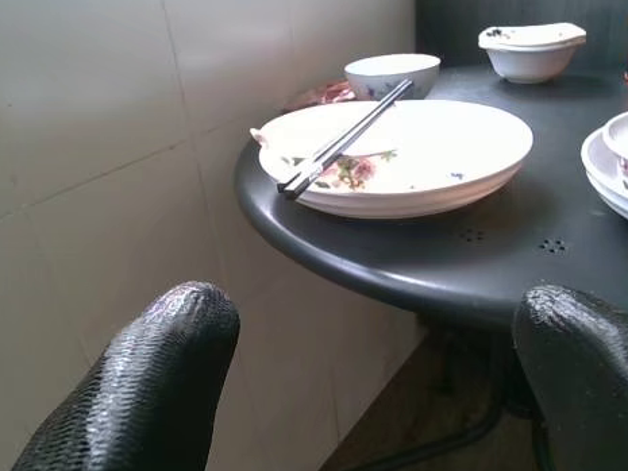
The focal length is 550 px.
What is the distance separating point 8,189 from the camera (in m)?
0.437

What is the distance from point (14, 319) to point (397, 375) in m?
0.805

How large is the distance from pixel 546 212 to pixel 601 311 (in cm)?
31.4

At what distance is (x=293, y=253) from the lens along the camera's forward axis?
0.385 metres

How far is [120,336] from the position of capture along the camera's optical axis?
0.257 feet

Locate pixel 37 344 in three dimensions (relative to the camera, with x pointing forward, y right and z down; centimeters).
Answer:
(48.1, -23.7, 9.4)

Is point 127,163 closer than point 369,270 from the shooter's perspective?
No

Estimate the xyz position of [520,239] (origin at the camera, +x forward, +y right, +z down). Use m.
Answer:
(0.344, 0.132, 0.002)

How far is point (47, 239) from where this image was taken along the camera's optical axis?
47.1cm

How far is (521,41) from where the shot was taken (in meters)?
0.707

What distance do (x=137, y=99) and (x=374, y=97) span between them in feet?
0.786

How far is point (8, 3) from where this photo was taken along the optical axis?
41.2 cm

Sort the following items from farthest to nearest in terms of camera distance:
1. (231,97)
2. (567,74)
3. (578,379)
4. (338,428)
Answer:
(338,428) > (567,74) > (231,97) > (578,379)

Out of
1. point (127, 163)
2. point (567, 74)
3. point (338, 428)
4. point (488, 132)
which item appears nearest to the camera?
point (488, 132)

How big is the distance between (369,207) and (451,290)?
0.275 ft

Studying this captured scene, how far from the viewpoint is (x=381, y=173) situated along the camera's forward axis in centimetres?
37.3

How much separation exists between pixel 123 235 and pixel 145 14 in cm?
20.3

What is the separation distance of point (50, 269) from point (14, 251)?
35 mm

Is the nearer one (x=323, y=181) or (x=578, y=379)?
(x=578, y=379)

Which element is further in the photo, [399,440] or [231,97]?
[399,440]

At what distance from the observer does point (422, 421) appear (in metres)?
1.000

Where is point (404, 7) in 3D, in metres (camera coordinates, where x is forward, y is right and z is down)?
(0.879, 0.146, -0.366)

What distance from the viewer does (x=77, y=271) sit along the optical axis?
498 mm
